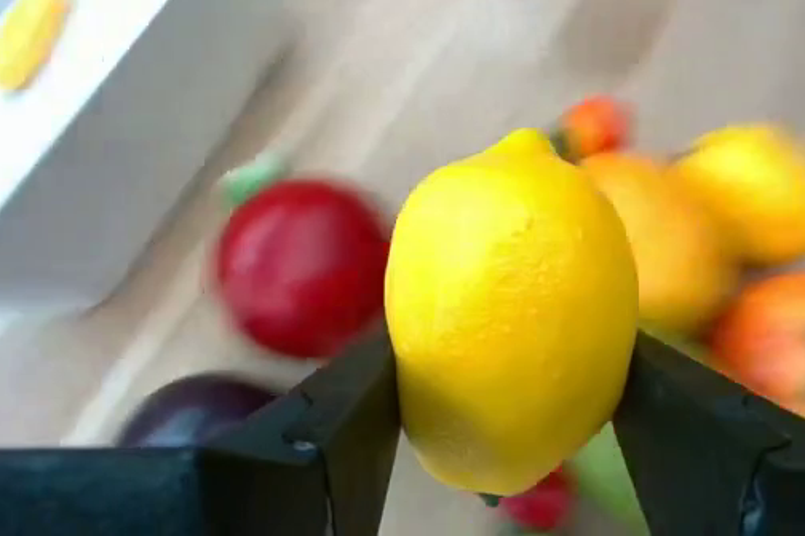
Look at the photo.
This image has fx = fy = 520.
Which one, the red apple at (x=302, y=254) or the yellow lemon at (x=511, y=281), is not the leftmost of the two?
(A) the red apple
(B) the yellow lemon
Answer:
B
Which is nearer to bumping into the top border of the picture: the yellow lemon or the dark purple round fruit at (x=206, y=401)?
(A) the yellow lemon
(B) the dark purple round fruit
Answer:
A
When painting this scene from back to front, would the red apple be painted after the yellow lemon?
(A) no
(B) yes
Answer:
A
Which side of the red apple is its near side to the gripper, left or right, as the camera sees it?
(A) right
(B) left
Answer:
A
With x increasing to the right across the image, is the x-coordinate of the dark purple round fruit at (x=206, y=401) greater than that of the yellow lemon?
(A) no
(B) yes
Answer:
A
